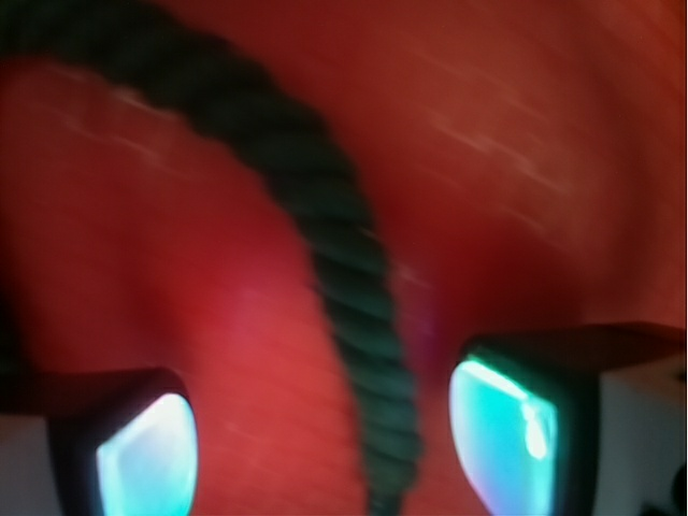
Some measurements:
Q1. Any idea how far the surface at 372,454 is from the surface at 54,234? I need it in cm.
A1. About 8.2 cm

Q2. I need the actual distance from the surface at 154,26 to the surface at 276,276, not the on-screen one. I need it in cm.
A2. About 4.6 cm

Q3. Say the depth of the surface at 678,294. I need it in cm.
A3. About 6.5 cm

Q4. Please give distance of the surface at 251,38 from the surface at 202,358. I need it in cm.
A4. About 6.1 cm

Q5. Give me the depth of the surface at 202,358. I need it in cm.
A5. About 7.5 cm

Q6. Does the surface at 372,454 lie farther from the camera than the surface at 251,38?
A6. Yes

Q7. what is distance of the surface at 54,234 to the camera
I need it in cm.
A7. About 6.8 cm

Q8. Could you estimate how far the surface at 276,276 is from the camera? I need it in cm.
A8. About 6.8 cm

